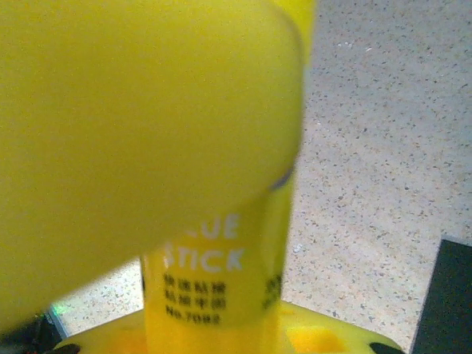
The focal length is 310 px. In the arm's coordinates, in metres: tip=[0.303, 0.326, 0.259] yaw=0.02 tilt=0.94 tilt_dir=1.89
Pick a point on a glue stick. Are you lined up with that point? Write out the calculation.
Glue stick: at (216, 280)
Where the gripper would land if it went straight down: (319, 327)
Error right in the picture ≈ 0.021 m, after correcting for the viewing angle (in raw pixels, the point is left of the landing spot)
Error up in the picture ≈ 0.000 m
Picture right, in the arm's axes = (cos(yaw), sin(yaw)) = (cos(0.02), sin(0.02)) = (1.000, 0.020)
Picture up, in the arm's axes = (-sin(yaw), cos(yaw)) = (-0.020, 1.000)
Move = error right × picture right + error up × picture up = 0.021 × (1.000, 0.020) + 0.000 × (-0.020, 1.000) = (0.021, 0.000) m
Goal = tip + move = (0.303, 0.326) + (0.021, 0.000) = (0.324, 0.326) m
Distance to move = √(0.021² + 0.000²) = 0.021 m
Lined up (within 0.02 m)? 0.021 ≥ 0.02, so no
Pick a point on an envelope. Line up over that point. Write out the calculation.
Envelope: at (448, 304)
Where the gripper would land if it went straight down: (319, 327)
Error right in the picture ≈ 0.109 m
Error up in the picture ≈ 0.016 m
Picture right, in the arm's axes = (cos(yaw), sin(yaw)) = (cos(0.02), sin(0.02)) = (1.000, 0.020)
Picture up, in the arm's axes = (-sin(yaw), cos(yaw)) = (-0.020, 1.000)
Move = error right × picture right + error up × picture up = 0.109 × (1.000, 0.020) + 0.016 × (-0.020, 1.000) = (0.109, 0.018) m
Goal = tip + move = (0.303, 0.326) + (0.109, 0.018) = (0.412, 0.344) m
Distance to move = √(0.109² + 0.018²) = 0.110 m
Lined up to begin with (within 0.02 m)? 0.110 ≥ 0.02, so no
